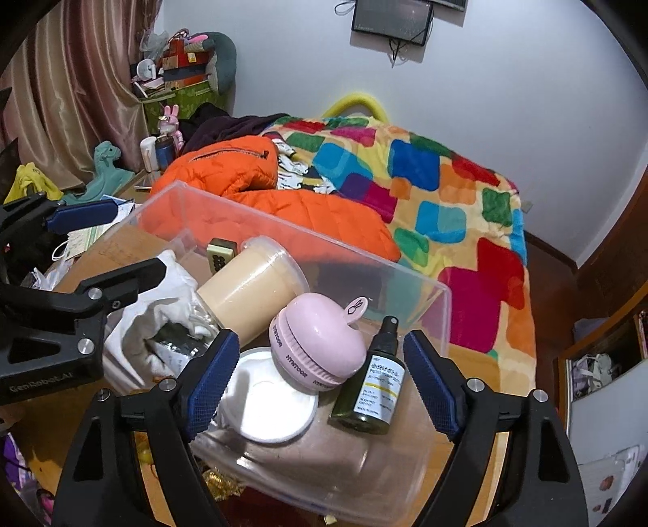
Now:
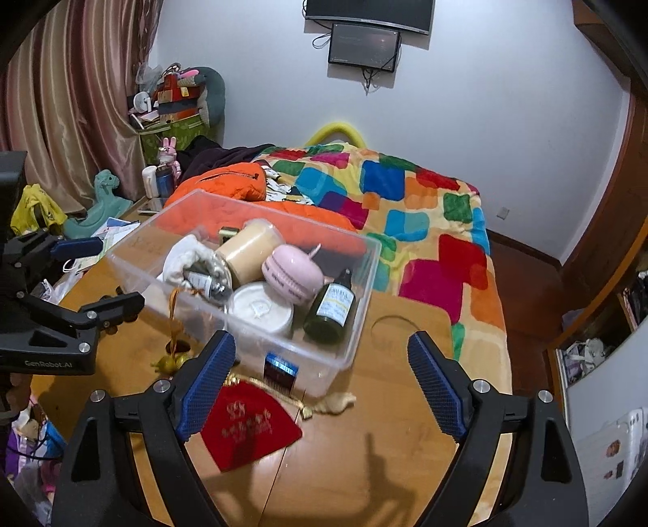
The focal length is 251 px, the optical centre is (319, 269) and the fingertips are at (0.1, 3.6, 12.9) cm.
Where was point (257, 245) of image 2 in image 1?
[262, 284]
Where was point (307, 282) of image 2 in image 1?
[339, 367]
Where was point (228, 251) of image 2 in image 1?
[217, 294]
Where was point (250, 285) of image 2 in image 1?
[252, 352]
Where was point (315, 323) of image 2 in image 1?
[350, 421]
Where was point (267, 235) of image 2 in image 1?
[278, 269]
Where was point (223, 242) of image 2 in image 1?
[212, 268]
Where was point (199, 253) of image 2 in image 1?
[166, 312]
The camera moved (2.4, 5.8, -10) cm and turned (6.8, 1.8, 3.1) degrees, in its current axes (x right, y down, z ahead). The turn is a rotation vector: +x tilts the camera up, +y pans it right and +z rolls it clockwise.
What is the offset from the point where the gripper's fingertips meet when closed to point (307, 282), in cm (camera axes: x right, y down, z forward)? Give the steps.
Match in image 1: (339, 367)
Lens distortion: small
Without the rotation = (339, 367) rotated by (-6.8, -1.8, -3.1) degrees = (338, 402)
Parallax in y = 402 - 282 = 120 px
Pixels from centre = 402 - 269 = 133 px
Depth = (focal length · move down - pixels from centre · move ahead) / parallax = (251 · 5.8 - 133 · (-10)) / 120 = (1455.8 - (-1330)) / 120 = 2785.8 / 120 = 23.2 cm
Right of the camera = (x - centre x) · depth / focal length = (307 - 319) · 23.2 / 251 = -1.1 cm
Down from the camera = (y - centre y) · depth / focal length = (282 - 269) · 23.2 / 251 = 1.2 cm
Offset = (right, down, depth) - fingertips = (-1.1, 1.2, 23.2) - (0.1, 3.6, 12.9) = (-1.2, -2.4, 10.3) cm
Between the fingers? no
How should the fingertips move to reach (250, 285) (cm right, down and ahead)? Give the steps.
Match in image 1: (252, 352)
Lens distortion: small
Without the rotation = (252, 352) rotated by (-6.8, -1.8, -3.1) degrees = (246, 392)
Parallax in y = 392 - 285 = 107 px
Pixels from centre = 392 - 269 = 123 px
Depth = (focal length · move down - pixels from centre · move ahead) / parallax = (251 · 5.8 - 123 · (-10)) / 107 = (1455.8 - (-1230)) / 107 = 2685.8 / 107 = 25.1 cm
Right of the camera = (x - centre x) · depth / focal length = (250 - 319) · 25.1 / 251 = -6.9 cm
Down from the camera = (y - centre y) · depth / focal length = (285 - 269) · 25.1 / 251 = 1.6 cm
Offset = (right, down, depth) - fingertips = (-6.9, 1.6, 25.1) - (0.1, 3.6, 12.9) = (-7.0, -2.0, 12.2) cm
Between the fingers? no
